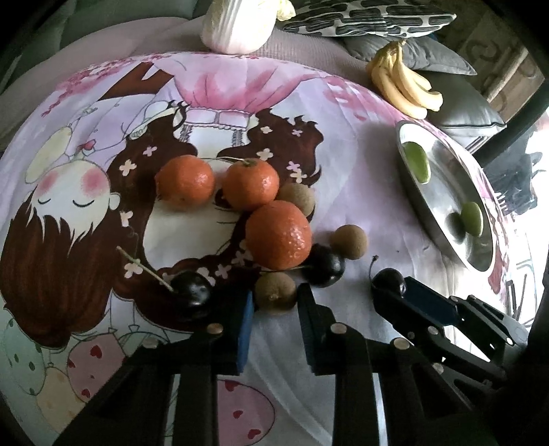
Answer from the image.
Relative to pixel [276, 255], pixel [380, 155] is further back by 92 millimeters.
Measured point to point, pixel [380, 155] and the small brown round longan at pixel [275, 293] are 194 millimeters apart.
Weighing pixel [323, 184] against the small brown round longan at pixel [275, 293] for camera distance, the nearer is the small brown round longan at pixel [275, 293].
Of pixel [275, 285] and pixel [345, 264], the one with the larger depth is pixel [345, 264].
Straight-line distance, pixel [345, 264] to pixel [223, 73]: 259 millimeters.
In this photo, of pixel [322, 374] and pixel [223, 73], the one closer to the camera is pixel [322, 374].
